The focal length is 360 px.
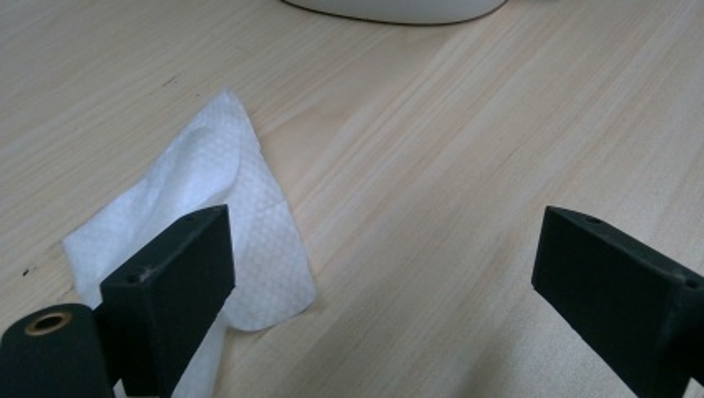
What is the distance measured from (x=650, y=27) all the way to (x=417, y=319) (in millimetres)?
203

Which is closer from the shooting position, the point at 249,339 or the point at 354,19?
the point at 249,339

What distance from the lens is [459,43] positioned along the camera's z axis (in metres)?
0.201

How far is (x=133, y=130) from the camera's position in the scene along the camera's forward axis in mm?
193

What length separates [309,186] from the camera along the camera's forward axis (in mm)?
160

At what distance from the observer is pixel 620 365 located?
6.9 centimetres

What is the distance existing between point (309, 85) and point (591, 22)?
16.1 centimetres

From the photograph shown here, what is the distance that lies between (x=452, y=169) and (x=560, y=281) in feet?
0.260

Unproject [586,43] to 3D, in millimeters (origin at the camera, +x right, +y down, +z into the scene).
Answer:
(125, -83, 190)

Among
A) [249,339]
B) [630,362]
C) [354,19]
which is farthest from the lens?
[354,19]

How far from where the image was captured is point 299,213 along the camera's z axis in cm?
15.4

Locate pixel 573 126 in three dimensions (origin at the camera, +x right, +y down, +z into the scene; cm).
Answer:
(10.0, -3.3, 16.2)

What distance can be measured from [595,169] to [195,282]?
156 millimetres

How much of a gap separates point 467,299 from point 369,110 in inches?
4.00

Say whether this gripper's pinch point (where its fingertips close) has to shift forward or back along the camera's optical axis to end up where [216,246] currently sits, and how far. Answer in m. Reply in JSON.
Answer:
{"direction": "back", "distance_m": 0.026}

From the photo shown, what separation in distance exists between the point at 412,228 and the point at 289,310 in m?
0.057

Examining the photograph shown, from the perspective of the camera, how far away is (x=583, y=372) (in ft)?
0.365

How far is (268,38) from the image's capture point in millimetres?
223

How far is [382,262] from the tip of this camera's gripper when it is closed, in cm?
3.0

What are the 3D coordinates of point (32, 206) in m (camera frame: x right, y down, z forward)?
(-0.154, 0.003, 0.172)

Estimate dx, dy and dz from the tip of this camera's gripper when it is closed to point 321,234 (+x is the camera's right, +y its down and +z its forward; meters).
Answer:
(-0.022, 0.007, 0.034)

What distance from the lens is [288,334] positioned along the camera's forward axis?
12.8 cm

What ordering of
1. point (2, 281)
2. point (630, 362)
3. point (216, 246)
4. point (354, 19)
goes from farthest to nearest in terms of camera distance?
1. point (354, 19)
2. point (2, 281)
3. point (216, 246)
4. point (630, 362)

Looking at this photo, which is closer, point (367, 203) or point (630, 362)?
point (630, 362)

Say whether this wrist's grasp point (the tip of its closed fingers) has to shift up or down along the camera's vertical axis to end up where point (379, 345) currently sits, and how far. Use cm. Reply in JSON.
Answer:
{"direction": "down", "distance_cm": 4.2}

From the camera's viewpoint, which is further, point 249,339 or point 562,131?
point 562,131

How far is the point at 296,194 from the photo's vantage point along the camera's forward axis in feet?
0.521
